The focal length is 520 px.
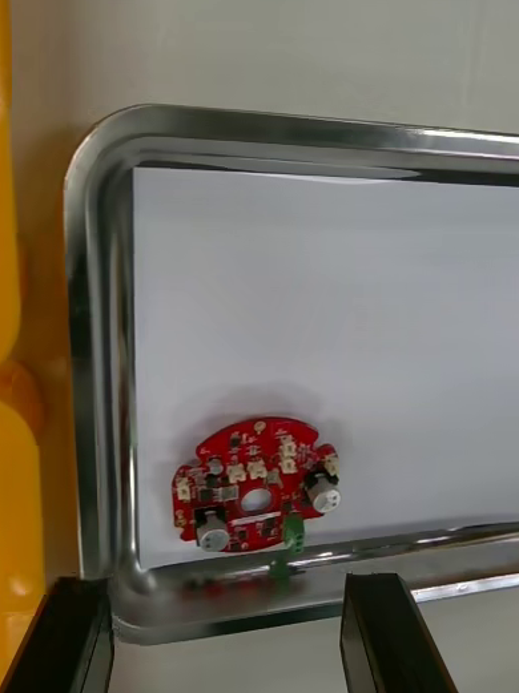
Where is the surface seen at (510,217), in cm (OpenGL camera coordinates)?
(13.7, 7.1, -29.2)

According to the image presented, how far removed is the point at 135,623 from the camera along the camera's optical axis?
0.856 feet

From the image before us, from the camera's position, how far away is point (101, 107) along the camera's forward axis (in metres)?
0.225

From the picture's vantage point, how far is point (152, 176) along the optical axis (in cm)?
23.3

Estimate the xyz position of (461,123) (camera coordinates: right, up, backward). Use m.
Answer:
(0.104, 0.115, -0.274)

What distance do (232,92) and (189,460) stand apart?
7.16 inches

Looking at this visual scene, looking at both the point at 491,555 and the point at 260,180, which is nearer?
the point at 260,180

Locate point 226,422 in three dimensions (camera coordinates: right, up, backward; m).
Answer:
(-0.017, -0.040, -0.277)

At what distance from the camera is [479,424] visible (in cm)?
32.5

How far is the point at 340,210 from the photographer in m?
0.264

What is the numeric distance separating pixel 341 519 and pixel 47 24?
29.3cm

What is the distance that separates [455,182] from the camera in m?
0.276

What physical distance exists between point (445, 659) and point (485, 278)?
0.896ft

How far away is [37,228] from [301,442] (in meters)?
0.166

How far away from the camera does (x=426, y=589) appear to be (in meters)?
0.309

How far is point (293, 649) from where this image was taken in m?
0.335

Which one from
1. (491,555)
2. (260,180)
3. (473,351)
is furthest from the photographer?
(491,555)

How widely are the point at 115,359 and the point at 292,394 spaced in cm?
9.6

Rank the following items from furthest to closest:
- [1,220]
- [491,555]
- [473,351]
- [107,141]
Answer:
[491,555]
[473,351]
[107,141]
[1,220]

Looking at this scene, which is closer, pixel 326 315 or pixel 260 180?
pixel 260 180

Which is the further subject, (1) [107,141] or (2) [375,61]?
(2) [375,61]

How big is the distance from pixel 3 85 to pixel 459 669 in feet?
1.473

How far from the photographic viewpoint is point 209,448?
262 mm
